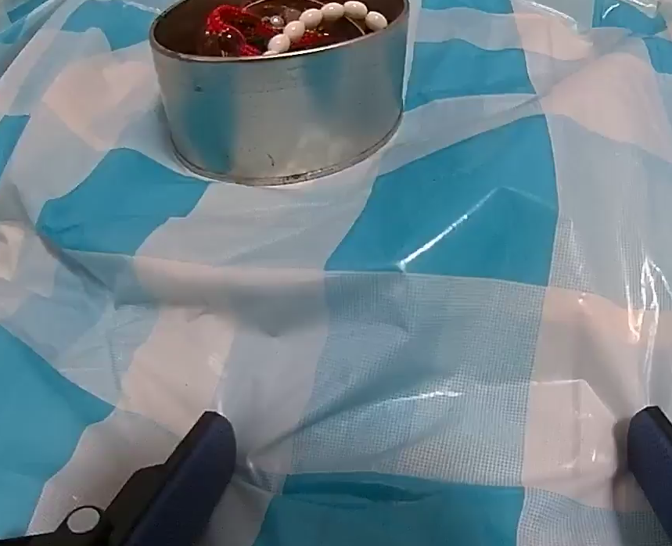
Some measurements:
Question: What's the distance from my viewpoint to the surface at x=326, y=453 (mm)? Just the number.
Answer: 102

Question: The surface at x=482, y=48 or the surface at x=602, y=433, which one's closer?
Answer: surface at x=602, y=433

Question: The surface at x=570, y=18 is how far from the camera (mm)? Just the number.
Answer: 241

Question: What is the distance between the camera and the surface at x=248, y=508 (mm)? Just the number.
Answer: 95

